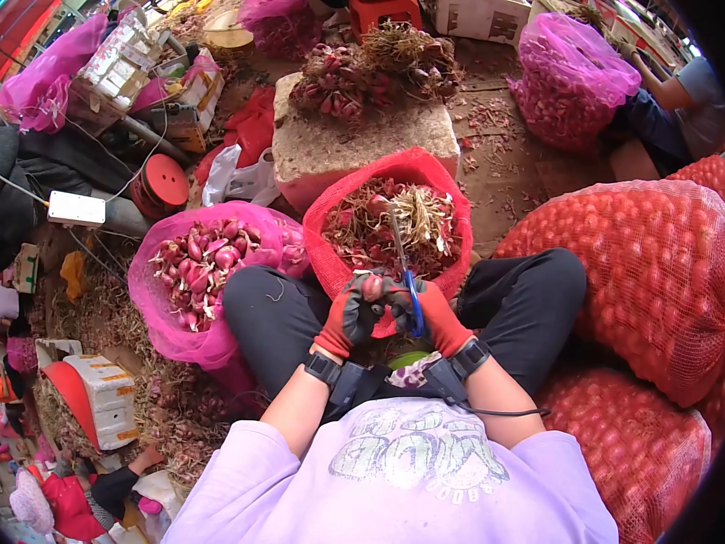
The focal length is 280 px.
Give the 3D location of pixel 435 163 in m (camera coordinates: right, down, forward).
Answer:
(0.154, -0.220, 0.528)

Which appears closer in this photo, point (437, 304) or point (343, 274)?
point (437, 304)

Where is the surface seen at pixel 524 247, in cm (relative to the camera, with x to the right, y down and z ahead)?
(45.2, -6.4, 67.9)

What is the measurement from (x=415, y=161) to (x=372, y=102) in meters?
0.19

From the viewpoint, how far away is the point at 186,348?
17.28 inches

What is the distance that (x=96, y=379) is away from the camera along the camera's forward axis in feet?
2.44

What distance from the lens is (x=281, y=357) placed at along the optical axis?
0.42 meters

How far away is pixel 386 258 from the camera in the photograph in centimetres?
56.8

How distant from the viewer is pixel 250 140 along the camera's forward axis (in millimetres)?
938

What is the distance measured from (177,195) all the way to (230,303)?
2.726 feet

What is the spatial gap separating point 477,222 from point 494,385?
0.66 meters

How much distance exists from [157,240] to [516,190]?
1.12 meters

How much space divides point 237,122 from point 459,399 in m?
1.19

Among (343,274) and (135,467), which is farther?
(135,467)

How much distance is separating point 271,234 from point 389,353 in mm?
521

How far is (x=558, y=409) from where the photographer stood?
42.4 cm

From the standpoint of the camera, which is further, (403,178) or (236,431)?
(403,178)

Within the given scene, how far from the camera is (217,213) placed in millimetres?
547

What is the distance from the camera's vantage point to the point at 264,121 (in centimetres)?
97.0

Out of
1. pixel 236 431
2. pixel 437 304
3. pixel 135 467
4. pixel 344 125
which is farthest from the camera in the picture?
pixel 135 467

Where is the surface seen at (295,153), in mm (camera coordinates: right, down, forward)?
(-160, -291, 624)

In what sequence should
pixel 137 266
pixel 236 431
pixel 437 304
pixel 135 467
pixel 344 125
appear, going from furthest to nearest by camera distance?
pixel 135 467
pixel 344 125
pixel 137 266
pixel 437 304
pixel 236 431

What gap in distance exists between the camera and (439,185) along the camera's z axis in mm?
557
